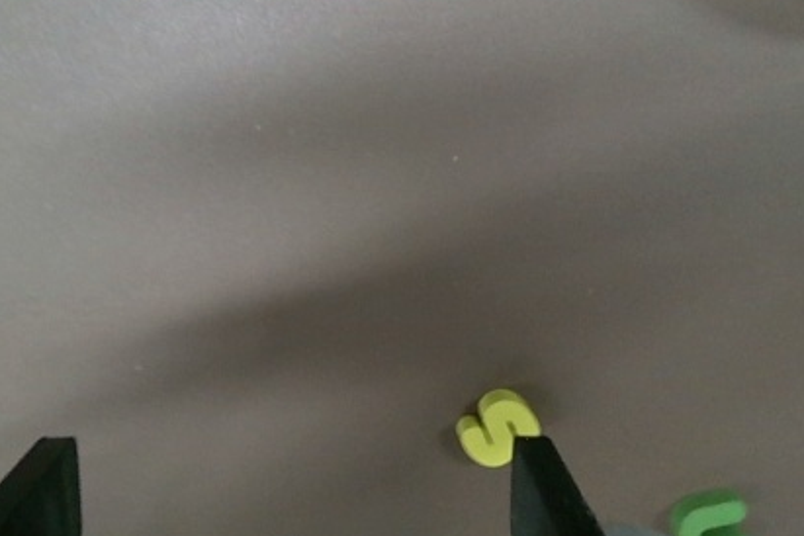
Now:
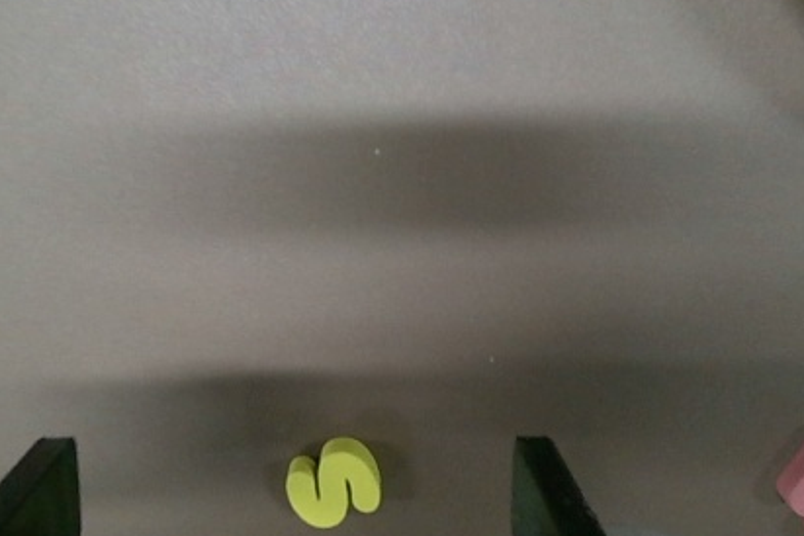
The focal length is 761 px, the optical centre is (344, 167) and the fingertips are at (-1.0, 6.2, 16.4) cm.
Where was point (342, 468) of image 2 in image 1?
[503, 413]
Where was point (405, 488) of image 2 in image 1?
[553, 412]
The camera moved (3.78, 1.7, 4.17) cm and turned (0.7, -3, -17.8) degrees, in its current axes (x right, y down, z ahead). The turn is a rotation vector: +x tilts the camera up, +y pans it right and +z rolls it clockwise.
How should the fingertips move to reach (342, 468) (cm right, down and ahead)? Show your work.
Match in image 1: (503, 413)
Lens distortion: small
Without the rotation = (503, 413) rotated by (-0.7, 3, 17.8) degrees = (459, 469)
Shift in x = 459 - 342 = 117 px
Pixels from centre = 459 - 344 = 115 px
Depth = (focal length × move right - pixels from centre × move ahead) / shift = (761 × 3.78 - 115 × 4.17) / 117 = (2876.58 - 479.55) / 117 = 2397.03 / 117 = 20.5 cm
Right of the camera = (x - centre x) × depth / focal length = (342 - 344) × 20.5 / 761 = -0.1 cm
Down from the camera = (y - centre y) × depth / focal length = (468 - 167) × 20.5 / 761 = 8.1 cm
Offset = (right, down, depth) - fingertips = (-0.1, 8.1, 20.5) - (-1.0, 6.2, 16.4) = (0.9, 1.9, 4.1) cm
Would closing now pinch that exact spot? no
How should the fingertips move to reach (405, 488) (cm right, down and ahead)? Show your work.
Match in image 1: (553, 412)
Lens distortion: small
Without the rotation = (553, 412) rotated by (-0.7, 3, 17.8) degrees = (508, 485)
Shift in x = 508 - 405 = 103 px
Pixels from centre = 508 - 344 = 164 px
Depth = (focal length × move right - pixels from centre × move ahead) / shift = (761 × 3.78 - 164 × 4.17) / 103 = (2876.58 - 683.88) / 103 = 2192.7 / 103 = 21.3 cm
Right of the camera = (x - centre x) × depth / focal length = (405 - 344) × 21.3 / 761 = 1.7 cm
Down from the camera = (y - centre y) × depth / focal length = (488 - 167) × 21.3 / 761 = 9.0 cm
Offset = (right, down, depth) - fingertips = (1.7, 9.0, 21.3) - (-1.0, 6.2, 16.4) = (2.7, 2.8, 4.9) cm
Would closing now pinch that exact spot? no
